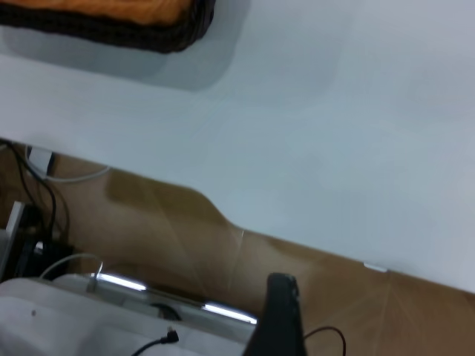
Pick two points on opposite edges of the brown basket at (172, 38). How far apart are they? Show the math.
Actual size: about 17.5 cm
Edges: (34, 29), (209, 26)
Apparent size = sqrt((209 - 34)^2 + (29 - 26)^2) = 175 px
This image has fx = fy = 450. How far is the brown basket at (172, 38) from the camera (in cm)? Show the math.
Distance = focal length * actual size / apparent size = 450 * 17.5 / 175 = 45.0 cm
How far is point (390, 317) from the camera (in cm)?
107.1
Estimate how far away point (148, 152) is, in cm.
45.4
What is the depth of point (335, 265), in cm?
109.4
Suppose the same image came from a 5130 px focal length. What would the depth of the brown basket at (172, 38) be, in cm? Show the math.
Distance = focal length * actual size / apparent size = 5130 * 17.5 / 175 = 513.0 cm
